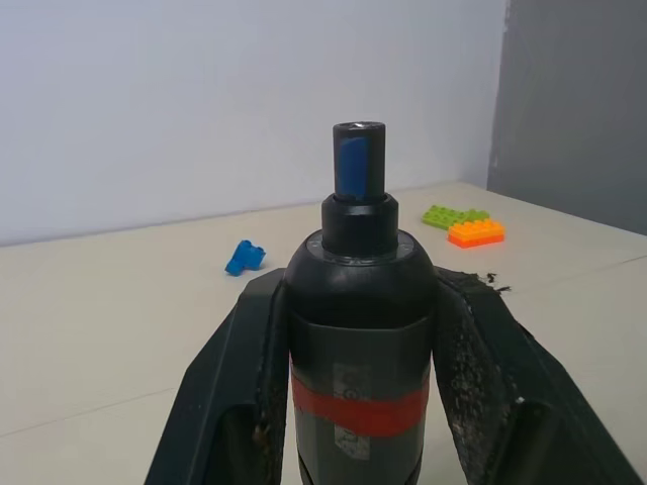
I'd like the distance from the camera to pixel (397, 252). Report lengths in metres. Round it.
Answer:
0.08 metres
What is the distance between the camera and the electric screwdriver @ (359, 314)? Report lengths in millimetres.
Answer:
77 millimetres
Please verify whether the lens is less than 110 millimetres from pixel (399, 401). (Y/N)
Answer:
Y
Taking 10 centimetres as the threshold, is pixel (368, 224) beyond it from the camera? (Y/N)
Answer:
N
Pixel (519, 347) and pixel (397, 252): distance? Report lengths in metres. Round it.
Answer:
0.03 metres
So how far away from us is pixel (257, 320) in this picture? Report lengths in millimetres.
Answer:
71 millimetres
